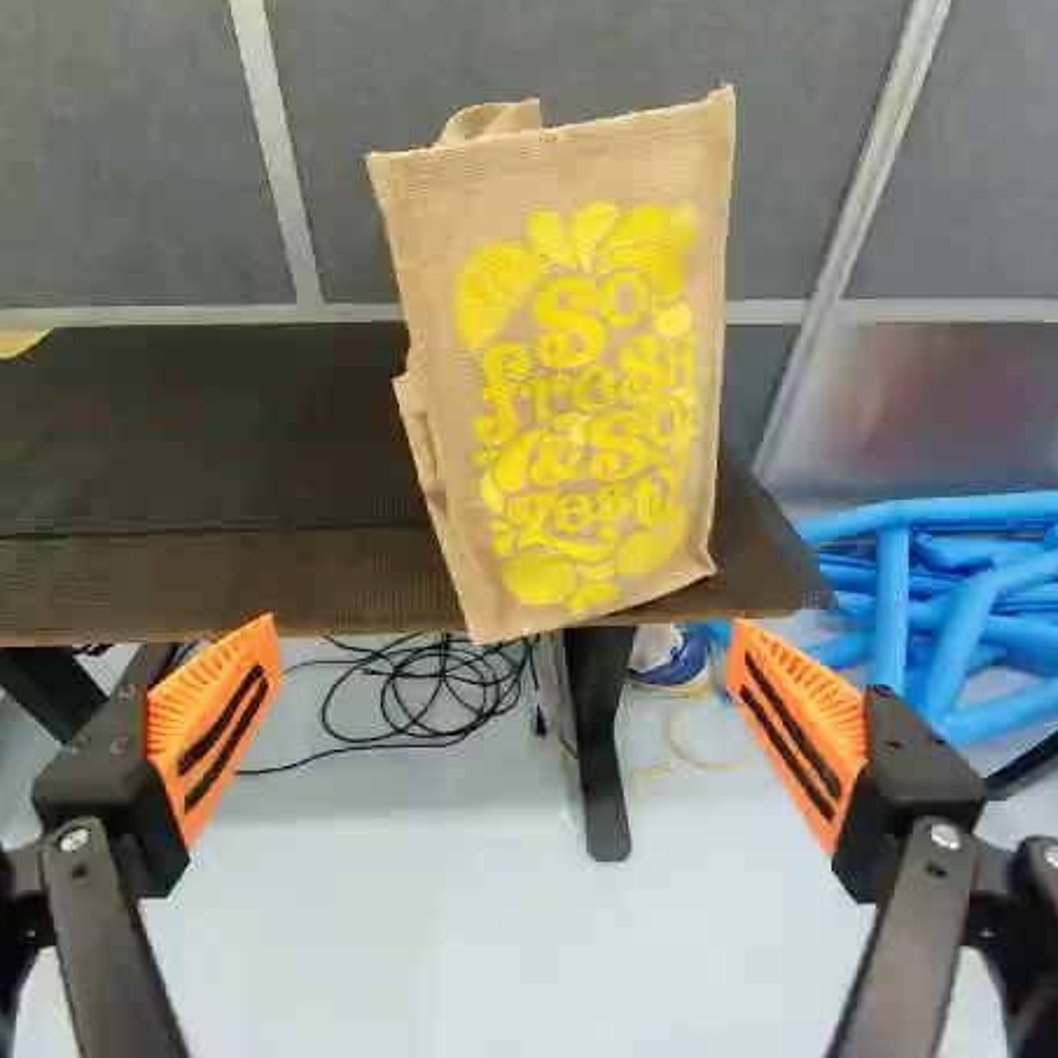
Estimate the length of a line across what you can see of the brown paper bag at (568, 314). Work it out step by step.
Real size ≈ 32.2 cm
Edge pixels: (550, 127), (599, 615)
Size in pixels = sqrt((599 - 550)^2 + (615 - 127)^2) = 490 px
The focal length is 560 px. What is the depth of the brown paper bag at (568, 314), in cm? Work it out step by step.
Distance from the camera = focal length * real size / size in pixels = 560 * 32.2 / 490 = 36.8 cm
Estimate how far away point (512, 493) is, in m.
0.377
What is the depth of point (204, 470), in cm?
60.2
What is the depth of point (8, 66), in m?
0.792
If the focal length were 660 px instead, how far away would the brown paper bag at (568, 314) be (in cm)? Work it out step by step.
Distance from the camera = focal length * real size / size in pixels = 660 * 32.2 / 490 = 43.4 cm
